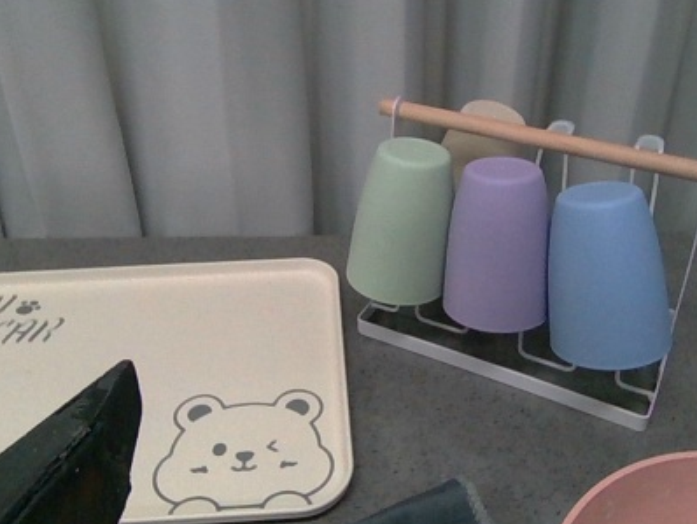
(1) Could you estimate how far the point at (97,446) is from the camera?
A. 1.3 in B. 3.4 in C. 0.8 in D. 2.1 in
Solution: B. 3.4 in
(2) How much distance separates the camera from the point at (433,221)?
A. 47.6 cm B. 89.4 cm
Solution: A. 47.6 cm
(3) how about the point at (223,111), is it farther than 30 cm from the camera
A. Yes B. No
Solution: A. Yes
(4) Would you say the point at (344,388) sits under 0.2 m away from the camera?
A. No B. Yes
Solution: A. No
